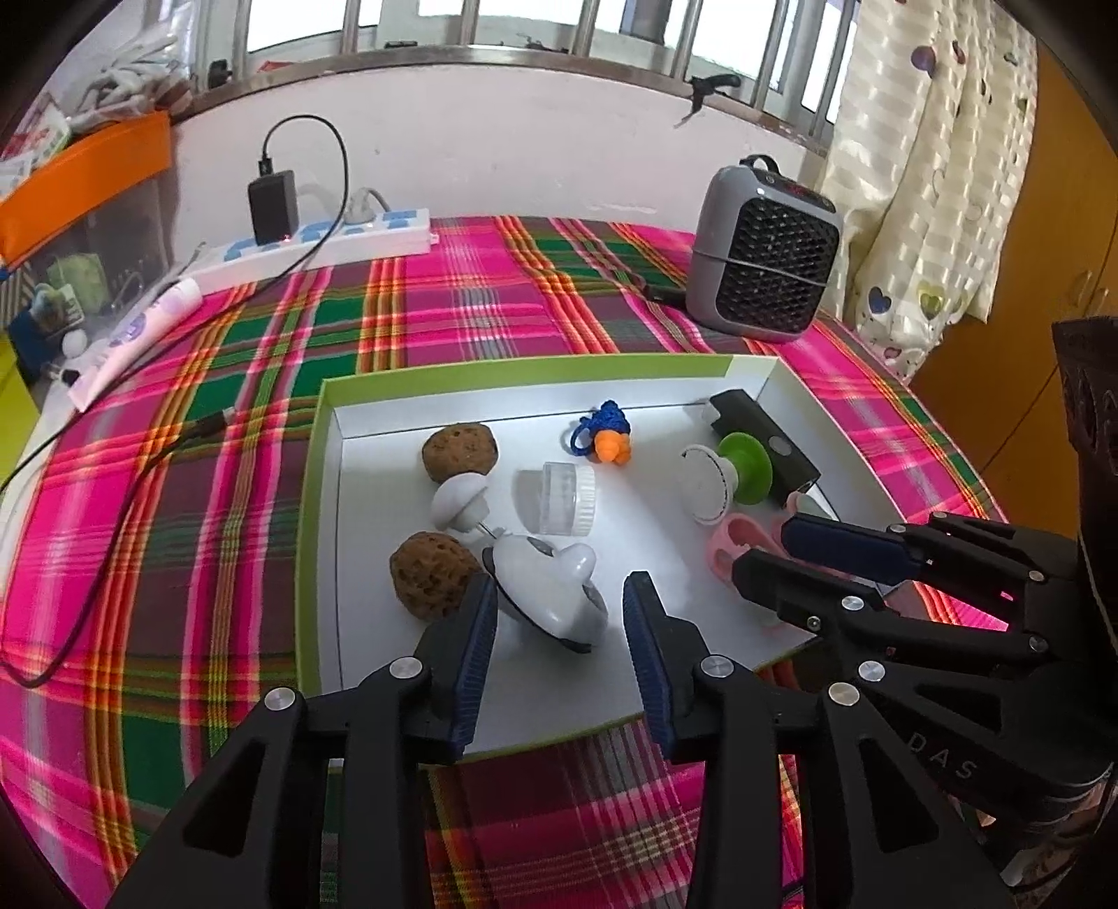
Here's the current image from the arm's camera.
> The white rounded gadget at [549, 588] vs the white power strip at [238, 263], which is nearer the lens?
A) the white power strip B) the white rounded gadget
B
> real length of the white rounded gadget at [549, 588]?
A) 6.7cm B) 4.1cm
B
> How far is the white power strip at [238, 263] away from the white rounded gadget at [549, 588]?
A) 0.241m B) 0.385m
B
